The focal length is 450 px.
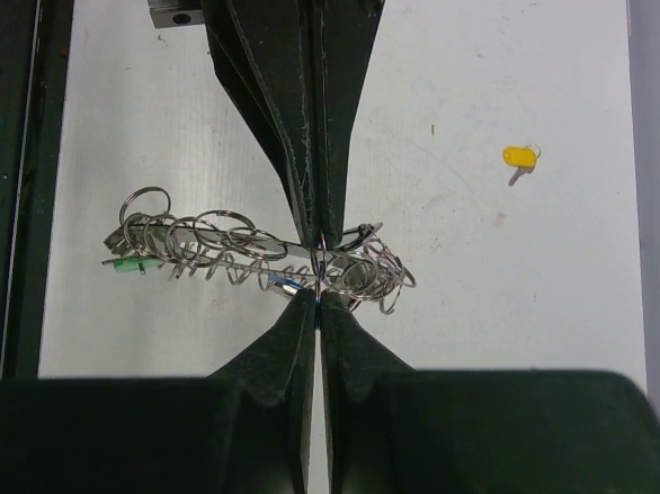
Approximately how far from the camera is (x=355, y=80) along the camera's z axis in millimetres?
121

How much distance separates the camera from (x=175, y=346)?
0.351 m

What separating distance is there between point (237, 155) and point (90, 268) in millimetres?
149

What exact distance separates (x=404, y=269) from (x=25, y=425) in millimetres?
423

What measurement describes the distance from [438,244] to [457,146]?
114 millimetres

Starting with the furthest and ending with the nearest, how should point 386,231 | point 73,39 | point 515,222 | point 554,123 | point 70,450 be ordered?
point 554,123 → point 515,222 → point 386,231 → point 73,39 → point 70,450

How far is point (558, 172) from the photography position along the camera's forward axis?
0.553 metres

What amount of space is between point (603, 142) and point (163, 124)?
1.828ft

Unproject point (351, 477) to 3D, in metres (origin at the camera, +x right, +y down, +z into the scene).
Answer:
(0.003, 0.033, 0.063)

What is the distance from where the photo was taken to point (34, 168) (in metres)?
0.325

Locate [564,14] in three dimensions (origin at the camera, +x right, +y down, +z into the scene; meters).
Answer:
(0.313, -0.311, 0.585)

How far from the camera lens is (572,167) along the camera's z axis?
56.5cm

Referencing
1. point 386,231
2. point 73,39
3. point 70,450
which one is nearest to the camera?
point 70,450

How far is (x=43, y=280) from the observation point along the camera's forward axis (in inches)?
12.61

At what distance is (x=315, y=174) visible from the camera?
0.441 feet

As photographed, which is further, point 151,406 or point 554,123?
point 554,123

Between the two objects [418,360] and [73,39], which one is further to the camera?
[418,360]

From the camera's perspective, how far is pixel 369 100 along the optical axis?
0.448 metres

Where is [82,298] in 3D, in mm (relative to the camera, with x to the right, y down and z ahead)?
(-185, 39, 328)

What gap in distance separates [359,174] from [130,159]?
20.7cm

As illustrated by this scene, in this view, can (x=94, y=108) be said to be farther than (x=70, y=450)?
Yes

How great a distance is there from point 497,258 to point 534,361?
0.423 ft

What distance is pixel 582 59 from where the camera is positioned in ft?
1.941
